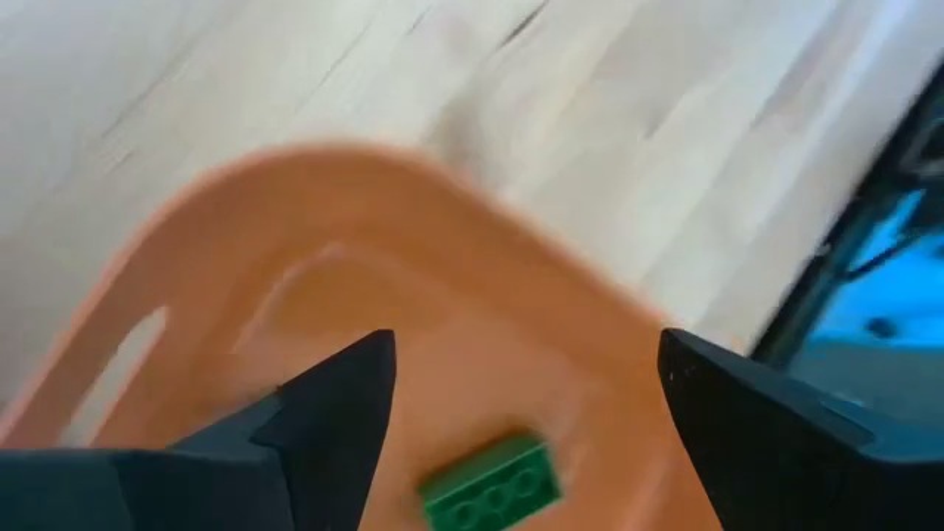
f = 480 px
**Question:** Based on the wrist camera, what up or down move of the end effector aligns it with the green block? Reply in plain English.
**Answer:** Shift 14.6 centimetres down to line up.

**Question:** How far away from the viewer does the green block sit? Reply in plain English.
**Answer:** Its depth is about 26.1 centimetres.

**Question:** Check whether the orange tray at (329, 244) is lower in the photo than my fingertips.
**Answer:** No.

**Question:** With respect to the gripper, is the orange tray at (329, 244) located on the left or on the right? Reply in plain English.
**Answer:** Hmm, left.

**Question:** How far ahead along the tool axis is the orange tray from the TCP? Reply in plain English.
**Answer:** 13.2 centimetres from the fingertips.

